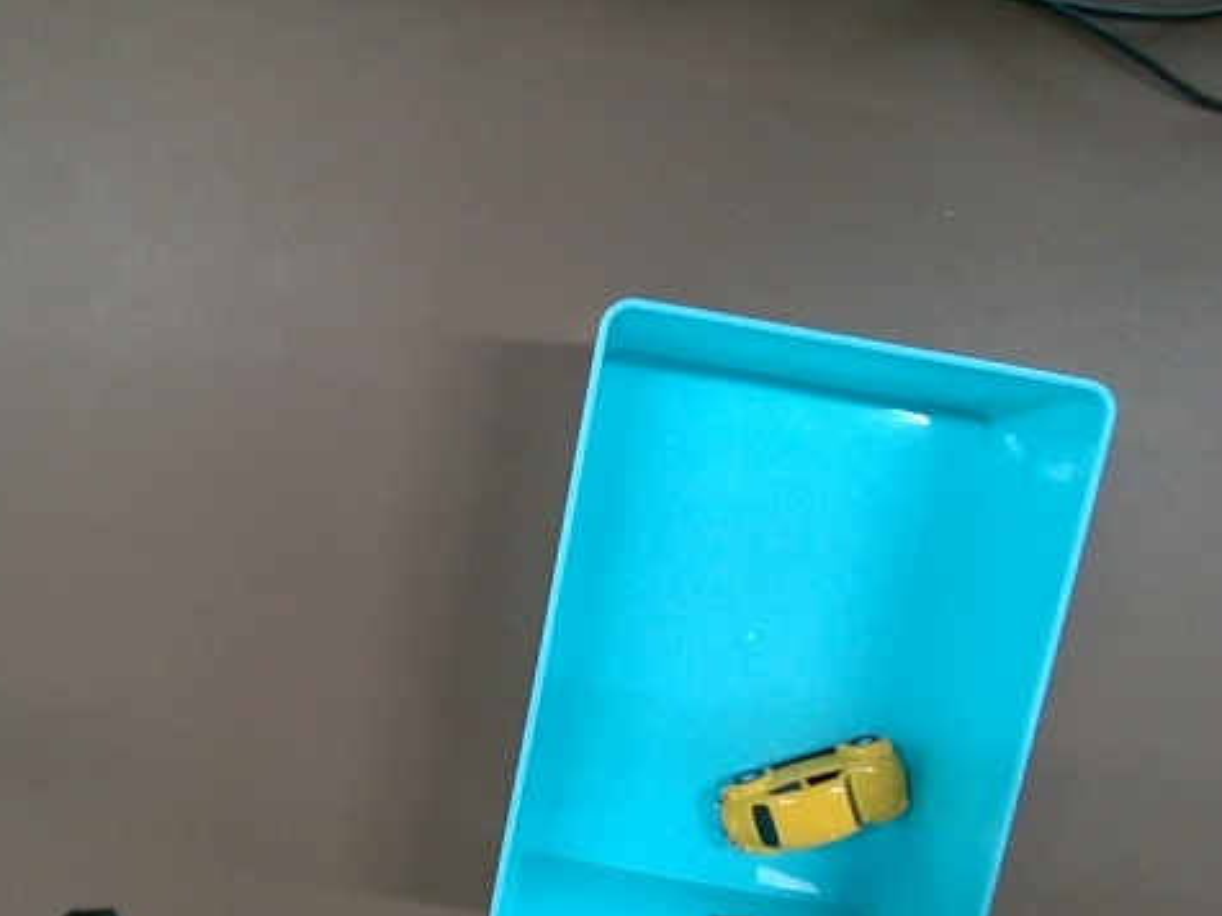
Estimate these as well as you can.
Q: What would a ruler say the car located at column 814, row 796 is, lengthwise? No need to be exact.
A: 11 centimetres
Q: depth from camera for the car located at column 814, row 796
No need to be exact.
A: 54 centimetres
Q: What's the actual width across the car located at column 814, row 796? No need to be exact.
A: 5 centimetres
